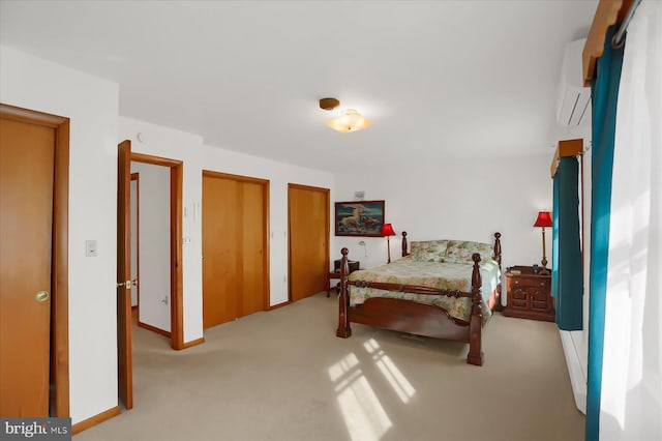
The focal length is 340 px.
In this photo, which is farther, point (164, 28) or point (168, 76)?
point (168, 76)

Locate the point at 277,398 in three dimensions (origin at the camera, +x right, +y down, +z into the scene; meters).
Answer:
(-0.40, 1.32, 2.54)

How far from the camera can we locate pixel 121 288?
7.86ft

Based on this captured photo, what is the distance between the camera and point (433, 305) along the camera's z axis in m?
3.39

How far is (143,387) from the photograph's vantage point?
106 inches

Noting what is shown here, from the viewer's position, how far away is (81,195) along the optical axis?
85.3 inches

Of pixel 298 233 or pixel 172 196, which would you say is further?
pixel 298 233

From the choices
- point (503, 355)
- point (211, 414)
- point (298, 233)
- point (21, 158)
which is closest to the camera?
point (21, 158)

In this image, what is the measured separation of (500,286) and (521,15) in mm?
4144

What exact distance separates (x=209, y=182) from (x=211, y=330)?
180cm

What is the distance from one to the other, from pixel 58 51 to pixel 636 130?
274 centimetres

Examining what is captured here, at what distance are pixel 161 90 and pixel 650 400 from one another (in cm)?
304

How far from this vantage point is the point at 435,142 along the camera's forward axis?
159 inches

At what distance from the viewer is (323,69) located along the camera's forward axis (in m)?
2.12

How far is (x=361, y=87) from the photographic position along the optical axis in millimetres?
2391

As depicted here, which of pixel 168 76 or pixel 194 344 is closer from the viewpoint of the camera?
pixel 168 76

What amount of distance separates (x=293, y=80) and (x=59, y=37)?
1.26m

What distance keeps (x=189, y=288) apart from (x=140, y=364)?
819 millimetres

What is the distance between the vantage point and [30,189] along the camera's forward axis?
200cm

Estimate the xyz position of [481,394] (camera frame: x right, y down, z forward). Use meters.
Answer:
(1.14, 1.32, 2.58)

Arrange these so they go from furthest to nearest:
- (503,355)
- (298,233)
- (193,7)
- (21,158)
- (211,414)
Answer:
(298,233) > (503,355) > (211,414) > (21,158) > (193,7)

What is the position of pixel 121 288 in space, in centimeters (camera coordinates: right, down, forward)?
(-147, 48, 239)

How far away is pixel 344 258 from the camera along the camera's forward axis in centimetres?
391
